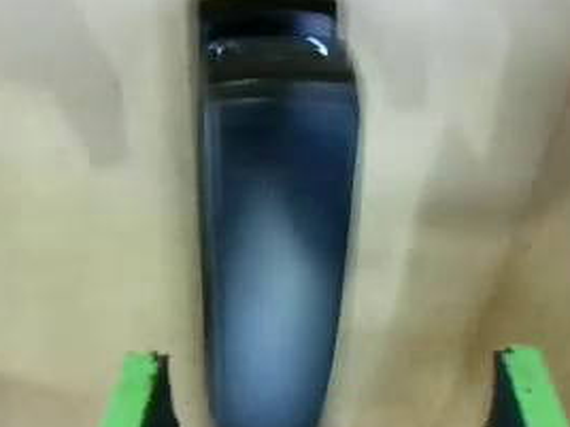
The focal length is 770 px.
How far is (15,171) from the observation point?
0.587ft

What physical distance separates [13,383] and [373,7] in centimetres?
14.2

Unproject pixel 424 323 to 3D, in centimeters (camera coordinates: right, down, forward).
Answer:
(3.9, 3.1, 21.6)

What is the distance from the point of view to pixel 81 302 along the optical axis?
0.652 ft

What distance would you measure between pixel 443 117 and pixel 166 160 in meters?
0.068

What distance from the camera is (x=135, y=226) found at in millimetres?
190

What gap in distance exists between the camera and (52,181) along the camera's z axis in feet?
0.595

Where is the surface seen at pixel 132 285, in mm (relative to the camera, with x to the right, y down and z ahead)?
(-39, 19, 198)

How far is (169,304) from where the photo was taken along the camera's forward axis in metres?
0.202

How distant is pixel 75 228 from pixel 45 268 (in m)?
0.015

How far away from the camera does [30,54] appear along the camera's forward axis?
166 mm

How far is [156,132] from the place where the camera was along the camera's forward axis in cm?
17.9

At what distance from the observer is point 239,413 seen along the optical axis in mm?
195

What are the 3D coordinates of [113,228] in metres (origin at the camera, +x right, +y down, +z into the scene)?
(-0.043, 0.004, 0.190)

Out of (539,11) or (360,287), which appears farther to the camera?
(360,287)

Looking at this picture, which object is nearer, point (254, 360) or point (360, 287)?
point (254, 360)

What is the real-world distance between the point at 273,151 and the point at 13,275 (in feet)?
0.271

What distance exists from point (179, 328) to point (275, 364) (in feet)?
0.110

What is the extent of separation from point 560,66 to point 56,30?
4.75 inches

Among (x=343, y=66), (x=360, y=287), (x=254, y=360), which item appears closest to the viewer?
(x=343, y=66)

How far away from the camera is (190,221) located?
19.1 centimetres

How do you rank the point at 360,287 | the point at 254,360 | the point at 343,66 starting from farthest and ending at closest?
the point at 360,287, the point at 254,360, the point at 343,66
